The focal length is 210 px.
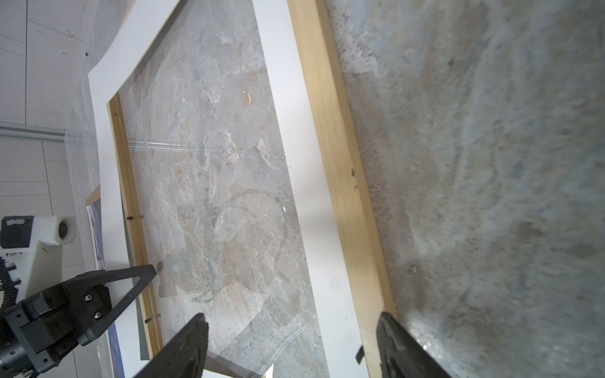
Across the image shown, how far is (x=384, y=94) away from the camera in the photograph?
102 mm

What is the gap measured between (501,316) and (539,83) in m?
0.082

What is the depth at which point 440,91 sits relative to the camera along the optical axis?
3.53 inches

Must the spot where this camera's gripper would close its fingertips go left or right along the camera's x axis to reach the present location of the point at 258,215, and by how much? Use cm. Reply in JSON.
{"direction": "left", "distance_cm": 2.5}

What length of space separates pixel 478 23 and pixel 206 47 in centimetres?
18.8

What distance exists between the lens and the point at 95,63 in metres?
0.382

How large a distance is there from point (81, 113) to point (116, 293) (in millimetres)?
451

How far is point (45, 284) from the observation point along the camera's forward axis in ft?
0.787

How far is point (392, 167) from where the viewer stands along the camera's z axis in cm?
10.3

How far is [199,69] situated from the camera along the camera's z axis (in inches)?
7.56

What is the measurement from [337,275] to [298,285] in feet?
0.106

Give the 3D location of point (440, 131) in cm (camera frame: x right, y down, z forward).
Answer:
(6.4, -2.9, 9.1)

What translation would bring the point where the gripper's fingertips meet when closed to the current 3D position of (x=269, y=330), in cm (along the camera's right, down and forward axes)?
(-1.6, 4.2, 7.2)

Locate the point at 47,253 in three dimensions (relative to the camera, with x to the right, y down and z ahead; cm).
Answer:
(-28.7, 5.2, 24.7)

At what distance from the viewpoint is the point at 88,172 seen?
19.34 inches

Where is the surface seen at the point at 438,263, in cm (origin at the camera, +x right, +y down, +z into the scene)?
(6.6, 2.5, 9.5)

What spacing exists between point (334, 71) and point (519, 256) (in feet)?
0.359

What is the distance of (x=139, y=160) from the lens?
0.297 m

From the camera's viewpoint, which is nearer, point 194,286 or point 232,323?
point 232,323

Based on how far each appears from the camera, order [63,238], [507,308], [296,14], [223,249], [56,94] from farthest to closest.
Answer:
1. [56,94]
2. [63,238]
3. [223,249]
4. [296,14]
5. [507,308]

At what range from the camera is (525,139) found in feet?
0.250

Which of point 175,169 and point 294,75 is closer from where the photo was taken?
point 294,75

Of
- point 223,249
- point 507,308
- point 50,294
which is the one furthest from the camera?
point 50,294

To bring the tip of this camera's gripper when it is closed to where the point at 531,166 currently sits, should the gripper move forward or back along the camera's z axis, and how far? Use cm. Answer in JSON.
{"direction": "back", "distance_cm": 1.8}

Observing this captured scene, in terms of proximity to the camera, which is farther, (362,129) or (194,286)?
(194,286)

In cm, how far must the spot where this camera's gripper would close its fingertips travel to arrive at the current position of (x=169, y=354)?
4.7

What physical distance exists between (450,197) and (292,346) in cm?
13.5
